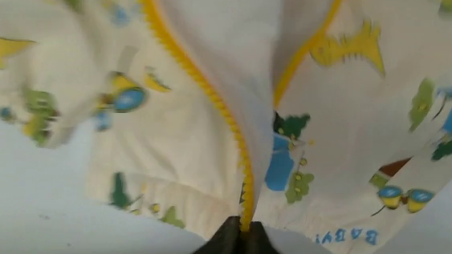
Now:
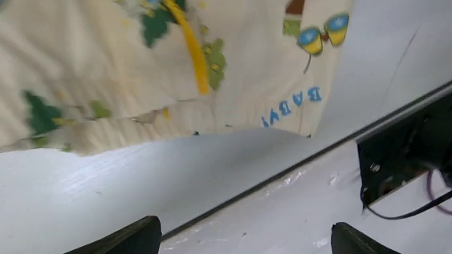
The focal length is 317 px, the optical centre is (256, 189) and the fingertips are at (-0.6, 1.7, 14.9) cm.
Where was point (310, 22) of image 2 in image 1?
[397, 183]
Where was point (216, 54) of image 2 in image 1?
[303, 183]
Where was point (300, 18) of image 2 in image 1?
[389, 178]
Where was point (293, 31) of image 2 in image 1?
[378, 184]
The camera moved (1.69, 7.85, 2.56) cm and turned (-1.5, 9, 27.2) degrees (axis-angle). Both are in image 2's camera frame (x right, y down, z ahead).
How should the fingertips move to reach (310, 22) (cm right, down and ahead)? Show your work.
Same point in image 1: (397, 183)
Lens distortion: small
Without the rotation = (397, 183) rotated by (1.5, -9, -27.2) degrees = (324, 126)
Parallax in y = 126 - 22 = 104 px
Pixels from centre = 126 - 189 = -63 px
Depth = (focal length * move down - pixels from centre * move ahead) / parallax = (317 * 7.85 - (-63) * 2.56) / 104 = (2488.45 - (-161.28)) / 104 = 2649.73 / 104 = 25.5 cm
Right of the camera ≈ 4.3 cm
Down from the camera ≈ -13.7 cm
From the fingertips = (right, down, depth) - fingertips = (4.3, -13.7, 25.5) - (-0.6, 1.7, 14.9) = (4.9, -15.4, 10.6) cm
Between the fingers? no
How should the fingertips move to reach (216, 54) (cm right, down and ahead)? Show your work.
Same point in image 1: (303, 183)
Lens distortion: small
Without the rotation = (303, 183) rotated by (1.5, -9, -27.2) degrees = (245, 166)
Parallax in y = 166 - 54 = 112 px
Pixels from centre = 166 - 189 = -23 px
Depth = (focal length * move down - pixels from centre * move ahead) / parallax = (317 * 7.85 - (-23) * 2.56) / 112 = (2488.45 - (-58.88)) / 112 = 2547.33 / 112 = 22.7 cm
Right of the camera = (x - centre x) * depth / focal length = (216 - 256) * 22.7 / 317 = -2.9 cm
Down from the camera = (y - centre y) * depth / focal length = (54 - 189) * 22.7 / 317 = -9.7 cm
From the fingertips = (right, down, depth) - fingertips = (-2.9, -9.7, 22.7) - (-0.6, 1.7, 14.9) = (-2.3, -11.4, 7.8) cm
Between the fingers? no
